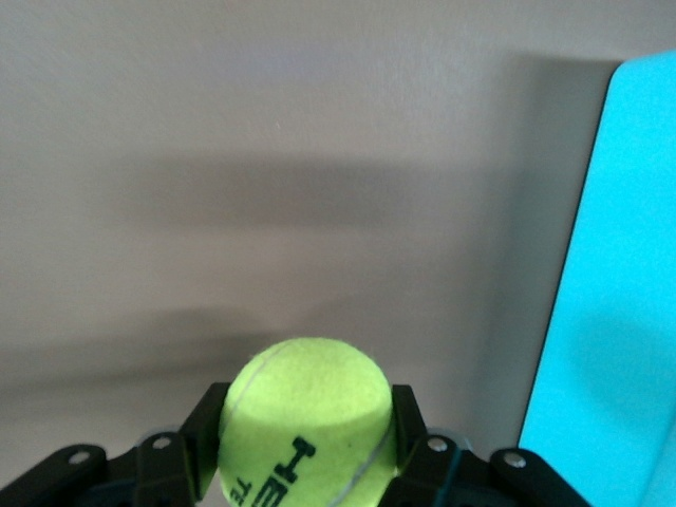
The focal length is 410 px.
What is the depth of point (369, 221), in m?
0.197
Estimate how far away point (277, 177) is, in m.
0.176
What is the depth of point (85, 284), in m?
0.162
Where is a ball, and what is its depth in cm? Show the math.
Pixel: (308, 417)
Edges: (221, 422), (391, 422)
Size in the image = 391 - 221 = 170 px
Actual size ≈ 5.7 cm
Depth = focal length · actual size / size in the image = 410 · 5.7 / 170 = 13.7 cm
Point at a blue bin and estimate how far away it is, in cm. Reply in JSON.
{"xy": [613, 297], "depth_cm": 22.6}
